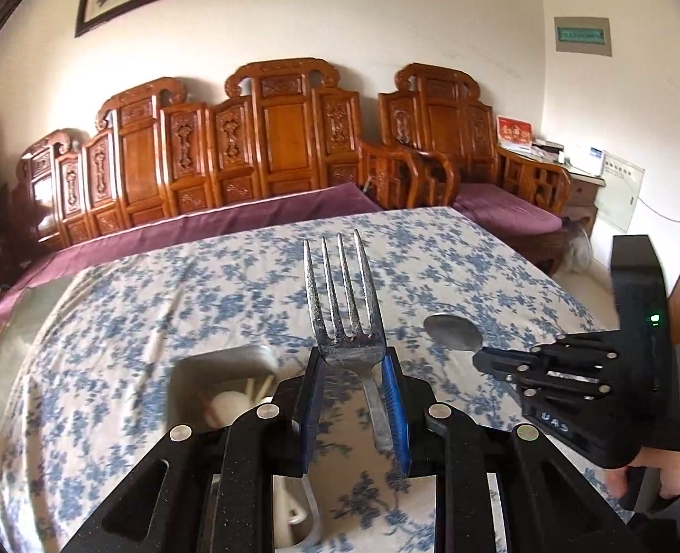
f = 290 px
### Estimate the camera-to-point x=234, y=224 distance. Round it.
40 inches

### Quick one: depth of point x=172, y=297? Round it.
18 inches

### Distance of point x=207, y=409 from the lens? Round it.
11 inches

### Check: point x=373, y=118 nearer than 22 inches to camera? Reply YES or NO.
NO

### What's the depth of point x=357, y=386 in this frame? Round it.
12 inches

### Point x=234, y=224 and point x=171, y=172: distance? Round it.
19 inches

